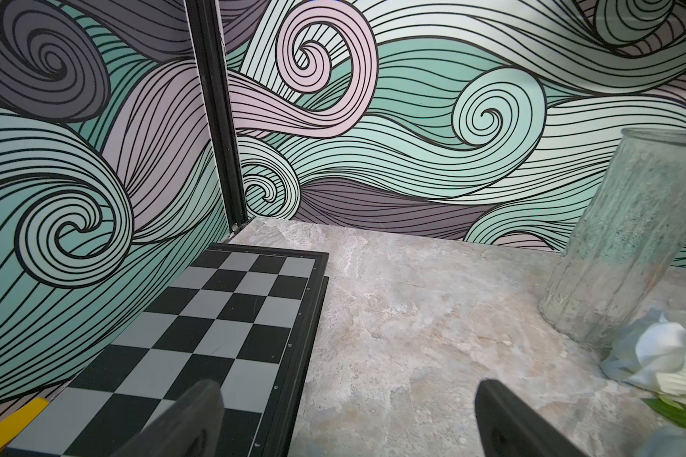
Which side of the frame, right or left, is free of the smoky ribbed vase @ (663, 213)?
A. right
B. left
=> B.
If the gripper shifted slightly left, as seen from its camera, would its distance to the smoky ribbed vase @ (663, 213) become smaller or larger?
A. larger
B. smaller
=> A.
